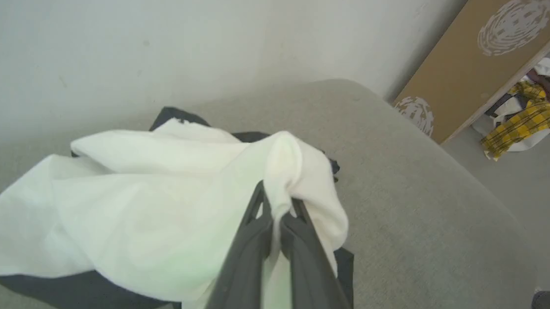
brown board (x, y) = column 489, row 53
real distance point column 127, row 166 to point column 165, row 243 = 88 millimeters
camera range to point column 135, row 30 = 363 millimeters
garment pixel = column 144, row 212
